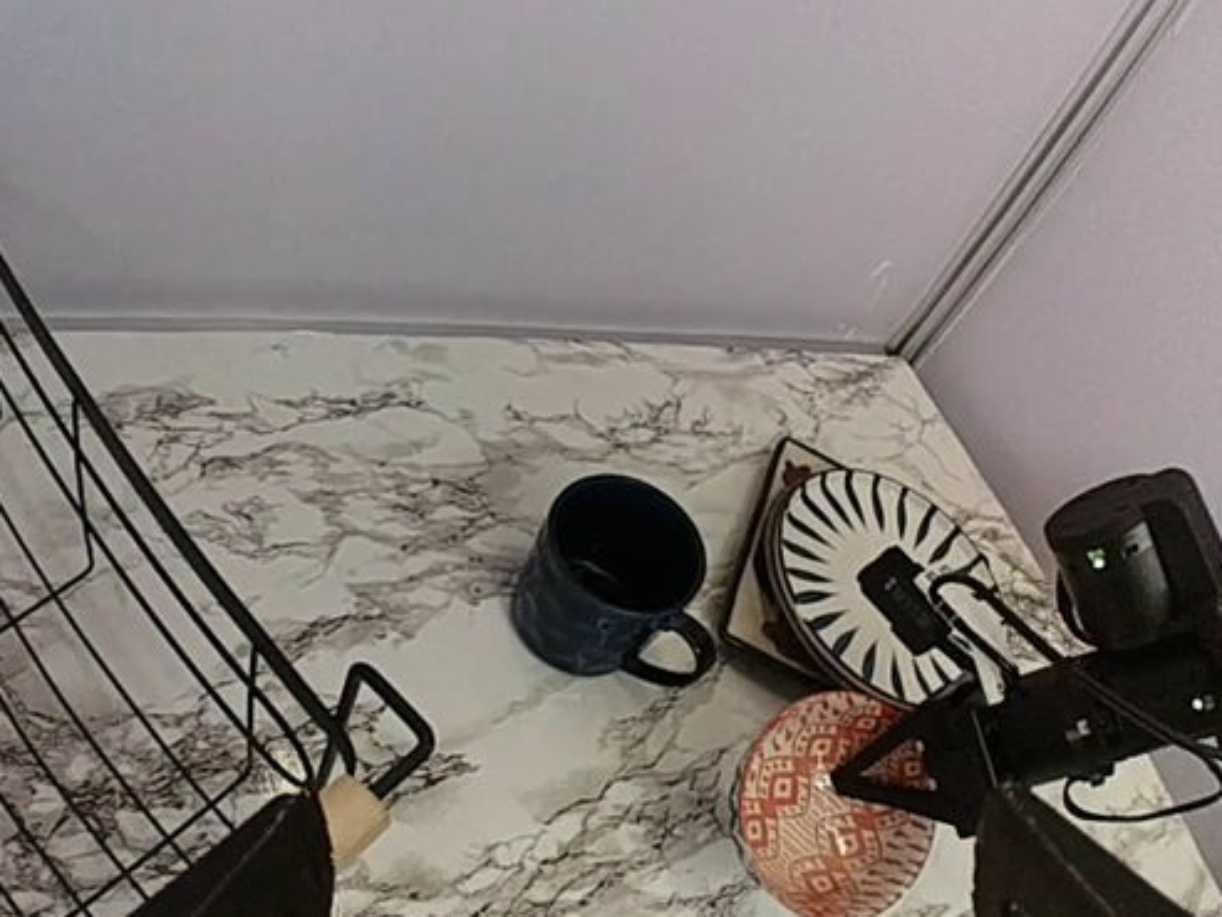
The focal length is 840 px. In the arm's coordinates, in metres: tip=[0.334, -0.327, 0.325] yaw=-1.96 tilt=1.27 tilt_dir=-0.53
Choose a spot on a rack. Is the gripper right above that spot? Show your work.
Rack: pixel (68, 710)
Going straight down, the gripper lands: below the image
Error right in the image ≈ -0.164 m
Error up in the image ≈ 0.100 m
Image right, in the arm's axes = (cos(yaw), sin(yaw)) = (cos(-1.96), sin(-1.96)) = (-0.379, -0.925)
Image up, in the arm's axes = (-sin(yaw), cos(yaw)) = (0.925, -0.379)
Move = error right · image right + error up · image up = -0.164 · (-0.379, -0.925) + 0.100 · (0.925, -0.379) = (0.155, 0.114) m
Goal = tip + move = (0.334, -0.327) + (0.155, 0.114) = (0.489, -0.213) m
Length of the move = √(0.155² + 0.114²) = 0.192 m
Lined up (within 0.02 m)? 0.192 ≥ 0.02, so no
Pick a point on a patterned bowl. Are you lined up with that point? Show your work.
Patterned bowl: pixel (834, 858)
Going straight down, the gripper lands: below the image
Error right in the image ≈ 0.218 m
Error up in the image ≈ 0.085 m
Image right, in the arm's axes = (cos(yaw), sin(yaw)) = (cos(-1.96), sin(-1.96)) = (-0.379, -0.925)
Image up, in the arm's axes = (-sin(yaw), cos(yaw)) = (0.925, -0.379)
Move = error right · image right + error up · image up = 0.218 · (-0.379, -0.925) + 0.085 · (0.925, -0.379) = (-0.004, -0.234) m
Goal = tip + move = (0.334, -0.327) + (-0.004, -0.234) = (0.330, -0.561) m
Length of the move = √((-0.004)² + (-0.234)²) = 0.234 m
Lined up (within 0.02 m)? 0.234 ≥ 0.02, so no
